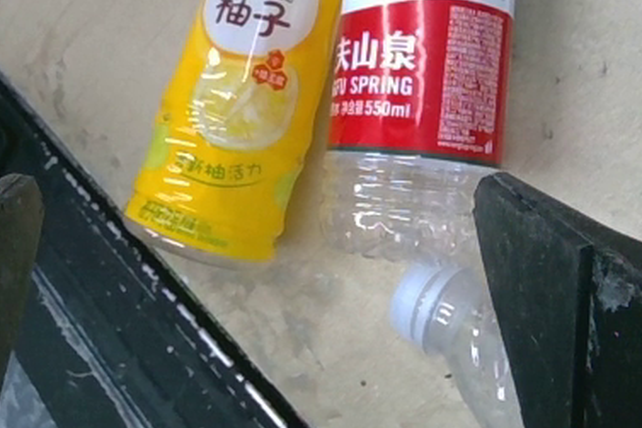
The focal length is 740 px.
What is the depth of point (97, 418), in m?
0.39
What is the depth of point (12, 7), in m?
0.52
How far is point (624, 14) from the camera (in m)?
0.26
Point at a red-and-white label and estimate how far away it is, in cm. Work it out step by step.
Position in the image: (423, 46)
Opposite edges: (342, 16), (510, 31)
Apparent span = √((510 - 342)² + (31 - 16)²) = 169 px
True span ≈ 5.8 cm
Depth = focal length · true span / apparent span = 740 · 5.8 / 169 = 25.4 cm
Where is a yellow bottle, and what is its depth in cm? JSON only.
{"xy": [242, 94], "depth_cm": 29.0}
